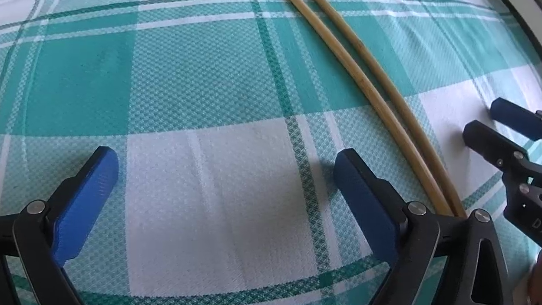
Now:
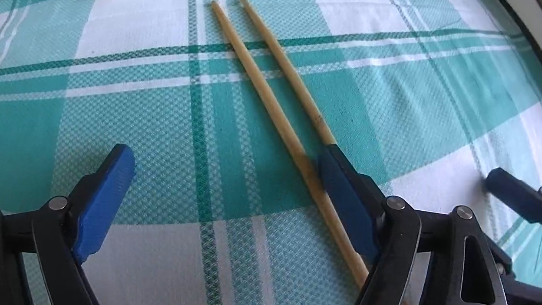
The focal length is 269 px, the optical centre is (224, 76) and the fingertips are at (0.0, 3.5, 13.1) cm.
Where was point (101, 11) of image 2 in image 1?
out of view
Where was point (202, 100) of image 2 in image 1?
[267, 29]
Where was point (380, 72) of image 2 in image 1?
[396, 20]
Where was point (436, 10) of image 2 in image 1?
out of view
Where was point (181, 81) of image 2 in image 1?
[247, 15]
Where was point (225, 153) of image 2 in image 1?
[294, 66]
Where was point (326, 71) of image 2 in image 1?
[356, 15]
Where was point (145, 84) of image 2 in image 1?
[216, 16]
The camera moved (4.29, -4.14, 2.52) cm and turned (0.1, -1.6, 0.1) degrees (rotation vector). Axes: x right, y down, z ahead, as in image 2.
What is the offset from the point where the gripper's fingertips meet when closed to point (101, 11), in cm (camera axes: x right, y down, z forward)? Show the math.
In image 1: out of view, so can't triangulate
Depth by eye ~ 18.1 cm
Right of the camera ~ -9.2 cm
Down from the camera ~ -4.8 cm
Offset = (right, down, depth) - fingertips = (-9.2, -4.8, 18.1) - (0.0, 3.5, 13.1) = (-9.2, -8.3, 5.0) cm
If I closed now, would that point be between the fingertips? no
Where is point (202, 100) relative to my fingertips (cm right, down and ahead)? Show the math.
In image 1: (267, 29)
Lens distortion: small
With the camera's turn undone = (267, 29) rotated by (-0.1, 1.6, -0.1) degrees = (275, 29)
Shift in x = 275 - 202 = 73 px
Pixels from centre = 275 - 224 = 51 px
Depth = (focal length * move right - pixels from centre * move ahead) / shift = (269 * 4.29 - 51 * 2.52) / 73 = (1154.01 - 128.52) / 73 = 1025.49 / 73 = 14.0 cm
Right of the camera = (x - centre x) * depth / focal length = (202 - 224) * 14.0 / 269 = -1.1 cm
Down from the camera = (y - centre y) * depth / focal length = (100 - 76) * 14.0 / 269 = 1.2 cm
Offset = (right, down, depth) - fingertips = (-1.1, 1.2, 14.0) - (0.0, 3.5, 13.1) = (-1.1, -2.3, 0.9) cm
If I closed now, would that point be between the fingertips? no
